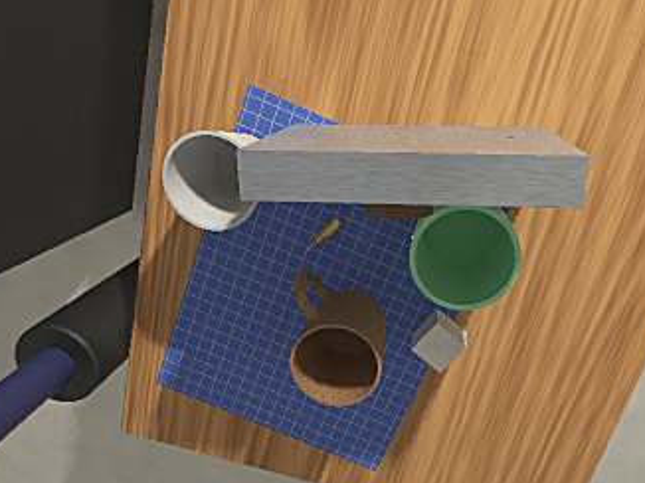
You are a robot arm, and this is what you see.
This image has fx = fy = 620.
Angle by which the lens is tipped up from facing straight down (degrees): 19
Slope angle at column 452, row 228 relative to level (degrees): 0
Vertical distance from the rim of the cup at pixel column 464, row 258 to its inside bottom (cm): 9.1
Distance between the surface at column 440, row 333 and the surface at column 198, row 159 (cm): 26.1
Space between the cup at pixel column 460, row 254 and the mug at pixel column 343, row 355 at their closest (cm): 6.2
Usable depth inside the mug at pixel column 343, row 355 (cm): 8.9
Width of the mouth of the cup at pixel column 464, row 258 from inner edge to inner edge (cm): 7.8
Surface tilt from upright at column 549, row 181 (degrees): 90
